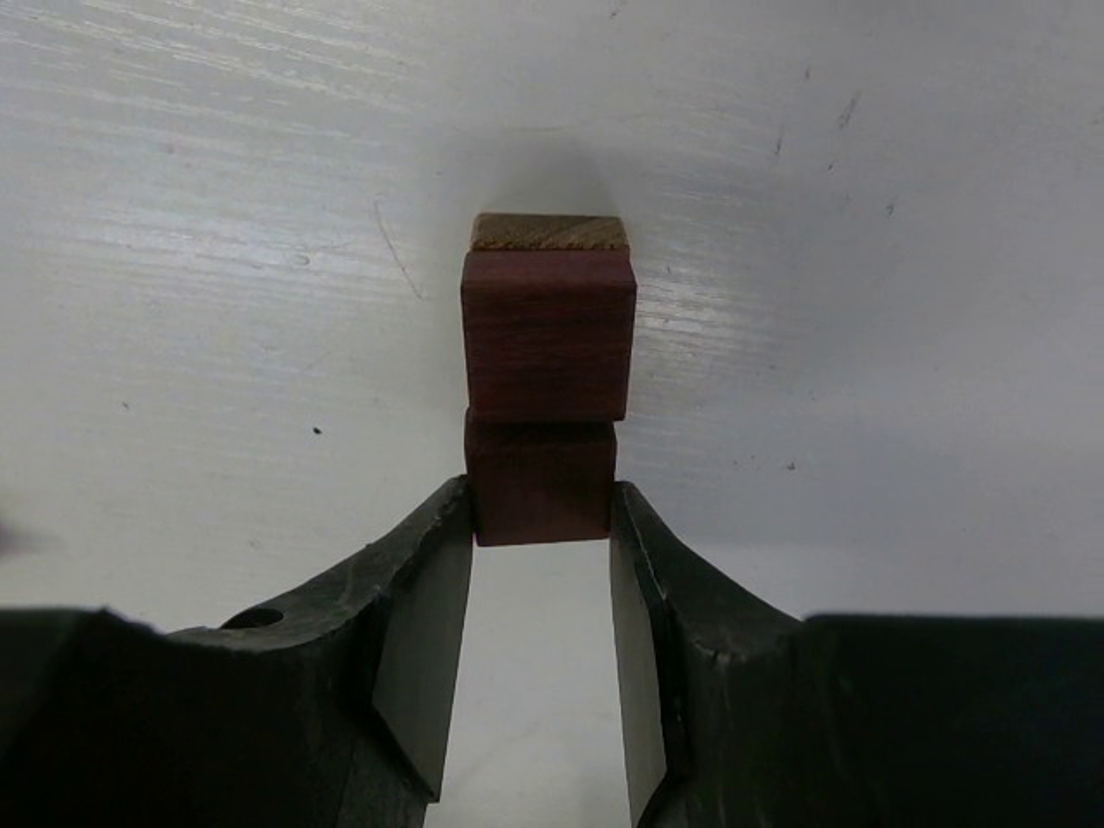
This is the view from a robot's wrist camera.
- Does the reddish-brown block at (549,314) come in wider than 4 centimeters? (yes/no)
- no
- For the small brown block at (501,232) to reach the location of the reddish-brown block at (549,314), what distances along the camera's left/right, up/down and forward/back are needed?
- right: 0.9 centimeters; down: 1.7 centimeters; back: 1.1 centimeters
